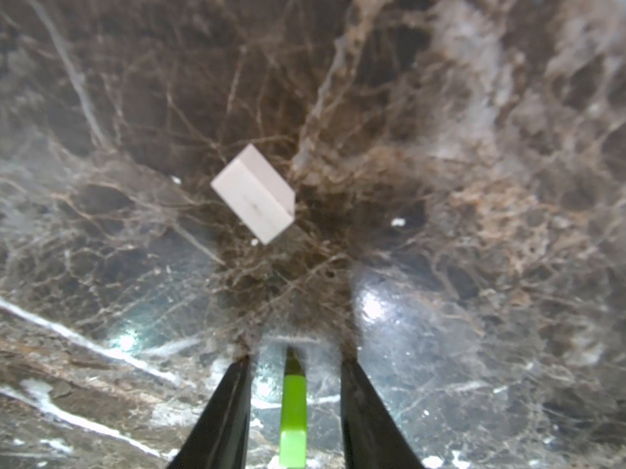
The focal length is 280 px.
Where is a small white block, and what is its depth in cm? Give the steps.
Pixel: (251, 186)
Opposite edges: (229, 162), (287, 226)
Span in pixels = √((287 − 229)² + (226 − 162)²) = 86 px
True span ≈ 1.6 cm
Depth = focal length × true span ÷ span in pixels = 280 × 1.6 ÷ 86 = 5.2 cm
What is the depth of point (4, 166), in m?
0.071
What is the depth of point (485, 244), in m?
0.076
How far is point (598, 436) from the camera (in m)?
0.105
